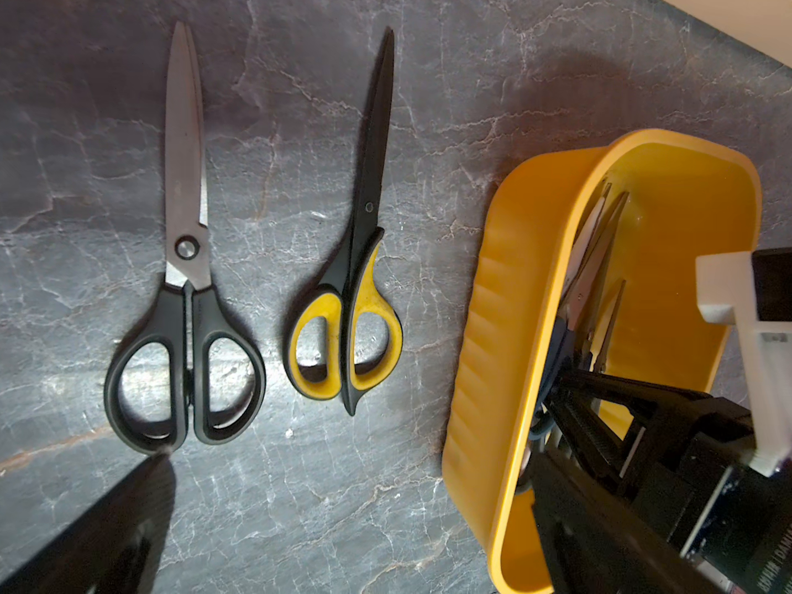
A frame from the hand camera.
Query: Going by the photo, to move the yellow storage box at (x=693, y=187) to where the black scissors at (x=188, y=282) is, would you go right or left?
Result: Left
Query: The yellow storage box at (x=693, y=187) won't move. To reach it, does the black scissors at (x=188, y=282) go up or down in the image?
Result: Up
